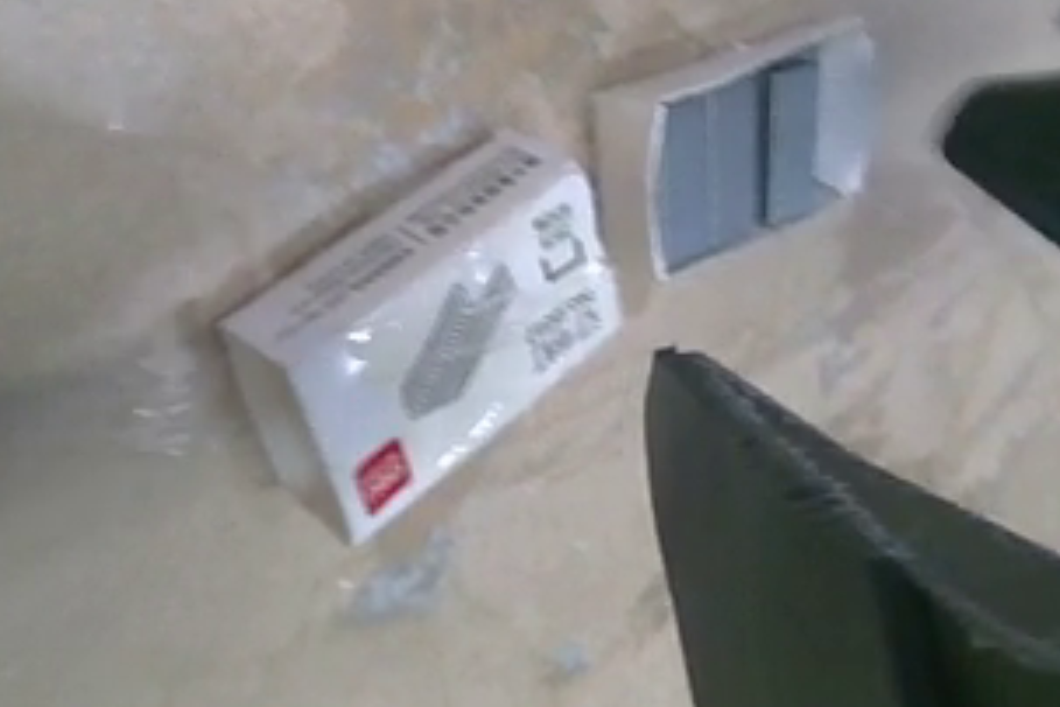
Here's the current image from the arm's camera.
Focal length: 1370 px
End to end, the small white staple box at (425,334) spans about 6 cm.
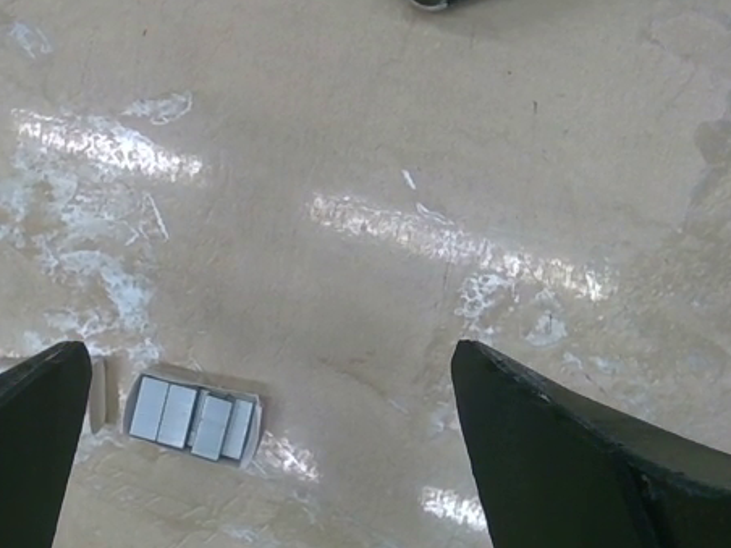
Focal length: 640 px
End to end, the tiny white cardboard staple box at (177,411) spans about 6 cm.
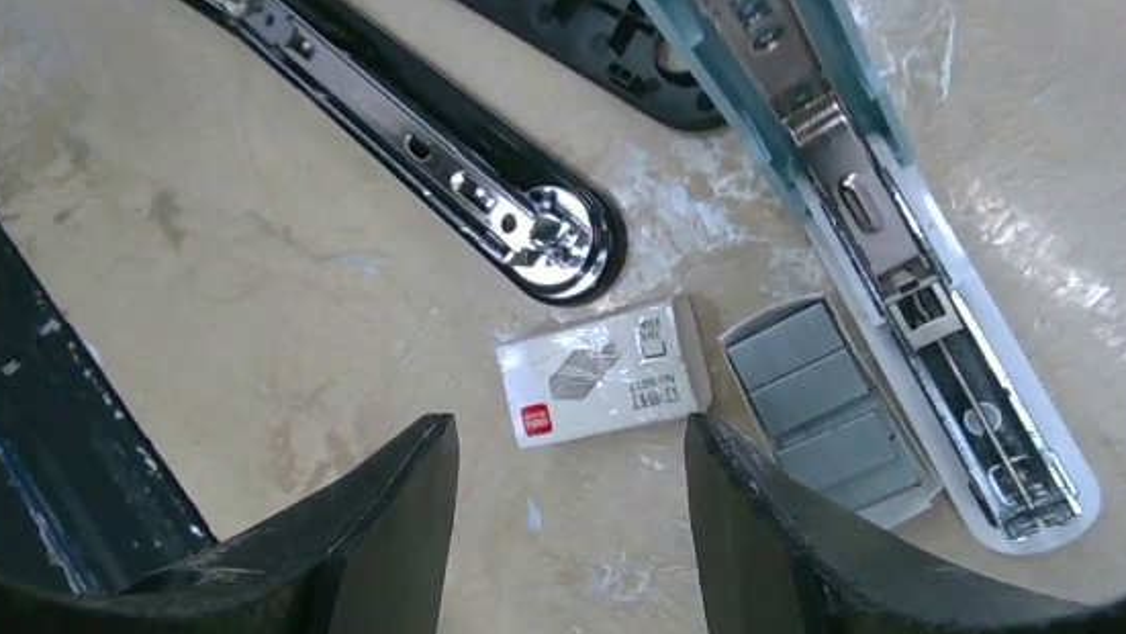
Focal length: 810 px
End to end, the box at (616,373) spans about 6 cm.
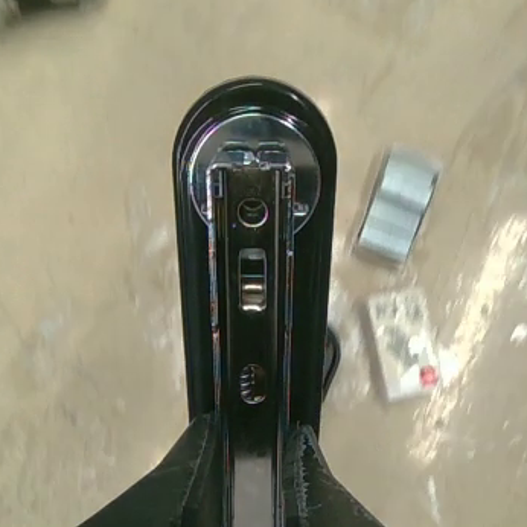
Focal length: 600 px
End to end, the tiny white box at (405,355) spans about 6 cm.
